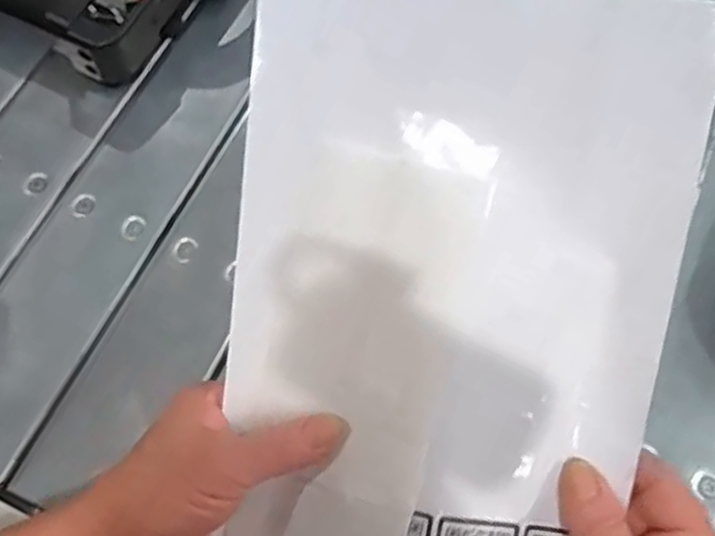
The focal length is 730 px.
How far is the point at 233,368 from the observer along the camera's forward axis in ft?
1.022

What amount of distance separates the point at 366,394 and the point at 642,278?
0.118 metres

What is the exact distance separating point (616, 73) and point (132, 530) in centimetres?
25.4

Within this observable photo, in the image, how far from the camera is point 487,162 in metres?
0.290

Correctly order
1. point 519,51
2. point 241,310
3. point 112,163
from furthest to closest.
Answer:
point 112,163
point 241,310
point 519,51

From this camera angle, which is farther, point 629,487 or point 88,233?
point 88,233

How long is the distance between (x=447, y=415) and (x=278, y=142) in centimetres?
13.0

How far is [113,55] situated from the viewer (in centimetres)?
64.9

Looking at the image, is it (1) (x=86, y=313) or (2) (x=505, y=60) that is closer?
(2) (x=505, y=60)

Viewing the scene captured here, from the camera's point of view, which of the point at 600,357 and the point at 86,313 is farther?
the point at 86,313

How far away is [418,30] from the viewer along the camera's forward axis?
27.8 cm

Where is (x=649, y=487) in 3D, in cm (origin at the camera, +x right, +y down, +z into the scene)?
(11.5, 8.7, 29.6)

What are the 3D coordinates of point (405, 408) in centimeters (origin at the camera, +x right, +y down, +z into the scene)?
(1.9, 5.8, 30.3)

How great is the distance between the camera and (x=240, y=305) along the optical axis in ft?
1.006

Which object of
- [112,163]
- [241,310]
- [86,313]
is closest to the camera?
[241,310]

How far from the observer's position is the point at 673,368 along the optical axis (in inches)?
23.74

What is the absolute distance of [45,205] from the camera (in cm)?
62.9

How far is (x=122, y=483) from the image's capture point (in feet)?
0.970

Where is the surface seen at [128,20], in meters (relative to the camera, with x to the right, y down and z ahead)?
(-0.203, -0.219, 0.638)

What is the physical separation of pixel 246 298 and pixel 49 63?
522 mm

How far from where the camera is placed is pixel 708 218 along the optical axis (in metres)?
0.661

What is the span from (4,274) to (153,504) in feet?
1.290

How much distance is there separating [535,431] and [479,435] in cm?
2.2
